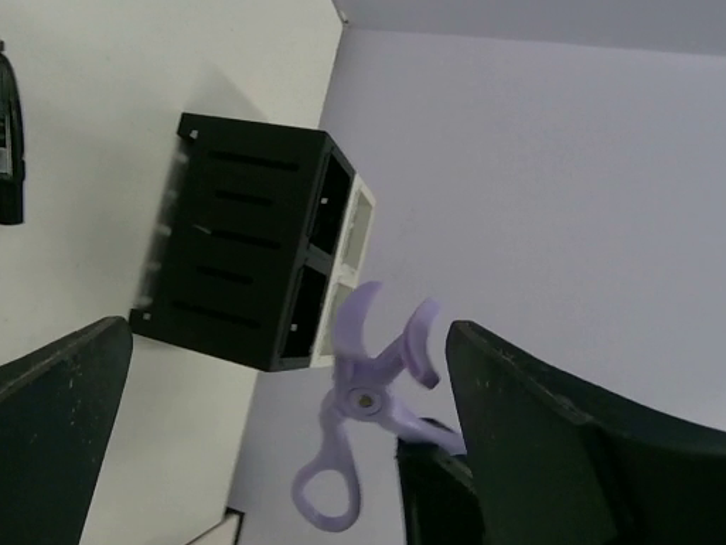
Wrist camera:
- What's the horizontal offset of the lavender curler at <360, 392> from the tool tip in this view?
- 2.1 cm to the right
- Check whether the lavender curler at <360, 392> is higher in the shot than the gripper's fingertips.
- no
